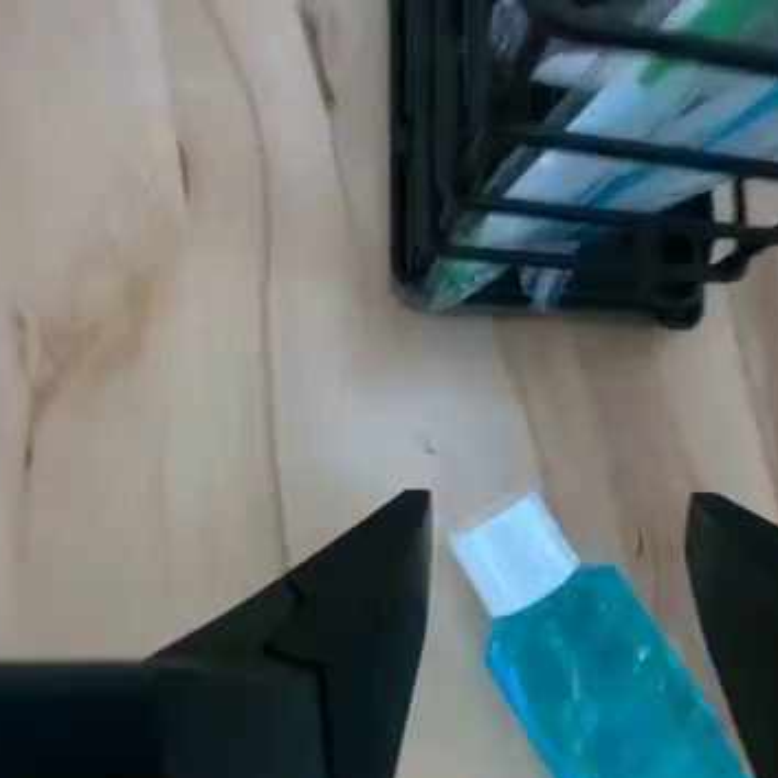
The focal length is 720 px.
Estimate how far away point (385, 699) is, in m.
0.079
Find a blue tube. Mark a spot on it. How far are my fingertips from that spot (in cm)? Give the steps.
Where the fingertips would meet: at (562, 518), depth ≈ 10.9 cm
Blue tube: at (596, 660), depth ≈ 15.2 cm
Forward = object depth - fingertip depth = 15.2 - 10.9 = 4.3 cm
Right of the fingertips ≈ 1.1 cm
Down from the fingertips ≈ 3.7 cm
Straight-line distance = √(forward² + right² + down²) = √(4.3² + 1.1² + 3.7²) = 5.8 cm
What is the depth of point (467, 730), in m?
0.159
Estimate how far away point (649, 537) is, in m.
0.178
